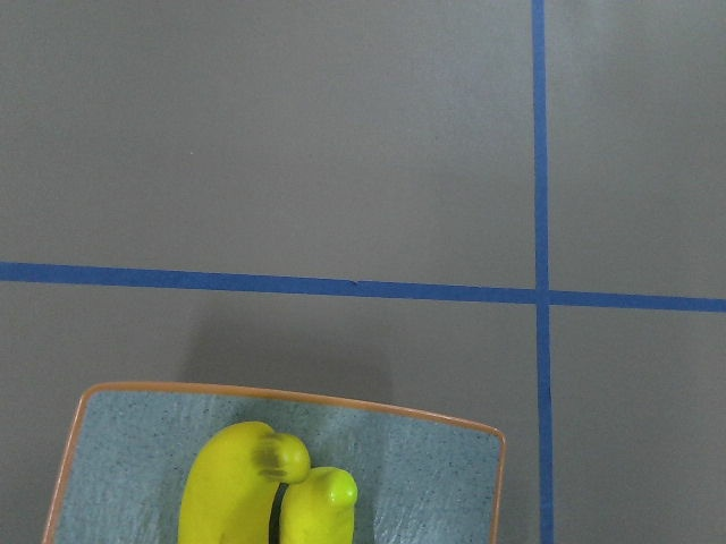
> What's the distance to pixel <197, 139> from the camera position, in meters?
Approx. 0.316 meters
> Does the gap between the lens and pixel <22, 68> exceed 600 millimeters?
No
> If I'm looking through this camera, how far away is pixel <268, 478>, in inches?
Approx. 8.5 inches
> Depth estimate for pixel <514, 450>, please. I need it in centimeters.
Approx. 34.9 centimeters
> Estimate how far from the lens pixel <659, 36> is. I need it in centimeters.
Approx. 41.7 centimeters
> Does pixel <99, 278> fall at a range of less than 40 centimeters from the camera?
Yes
